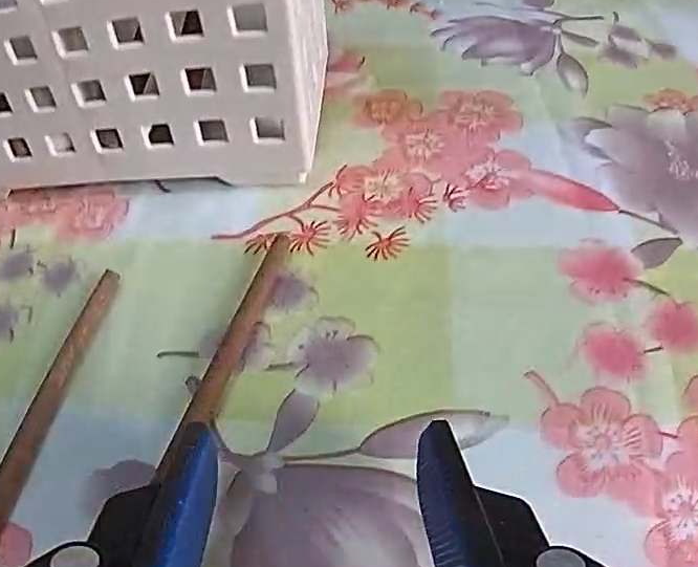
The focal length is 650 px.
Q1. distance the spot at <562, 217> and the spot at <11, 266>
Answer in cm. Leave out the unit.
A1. 17

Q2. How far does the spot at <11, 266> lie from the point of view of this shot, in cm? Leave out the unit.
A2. 19

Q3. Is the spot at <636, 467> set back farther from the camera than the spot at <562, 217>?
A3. No

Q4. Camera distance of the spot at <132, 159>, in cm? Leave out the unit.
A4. 19

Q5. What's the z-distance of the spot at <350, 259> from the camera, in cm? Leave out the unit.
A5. 18

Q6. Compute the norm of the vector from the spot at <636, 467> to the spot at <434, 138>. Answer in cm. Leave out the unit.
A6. 13

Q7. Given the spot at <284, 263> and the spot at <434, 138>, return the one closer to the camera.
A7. spot at <284, 263>

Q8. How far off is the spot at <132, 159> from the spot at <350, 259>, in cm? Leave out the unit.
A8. 8

